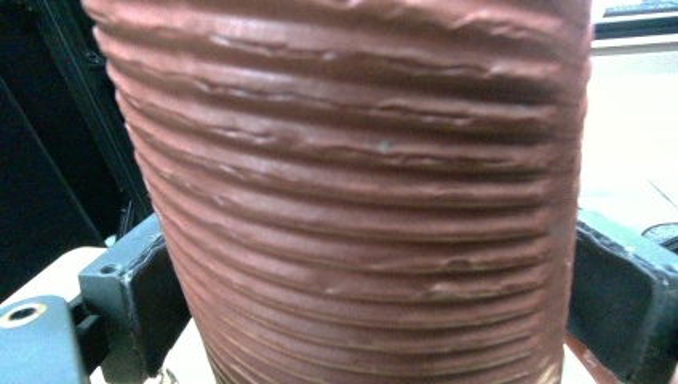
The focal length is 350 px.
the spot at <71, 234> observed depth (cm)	110.7
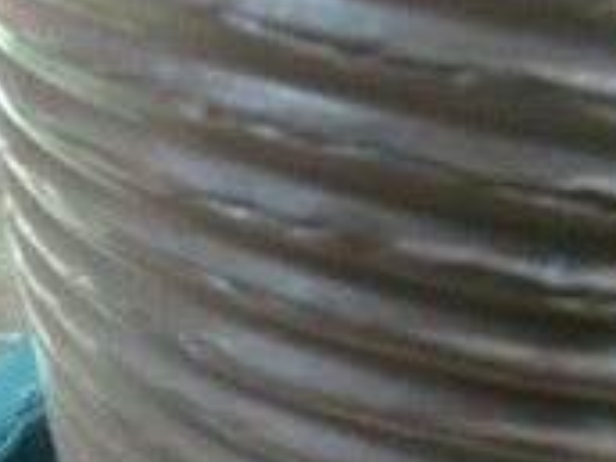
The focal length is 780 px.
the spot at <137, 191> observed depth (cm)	4.8
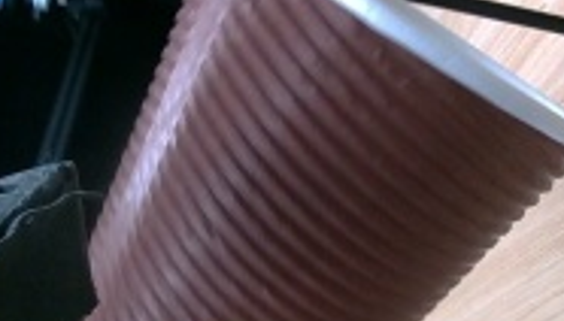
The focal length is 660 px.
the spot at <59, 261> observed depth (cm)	8.3
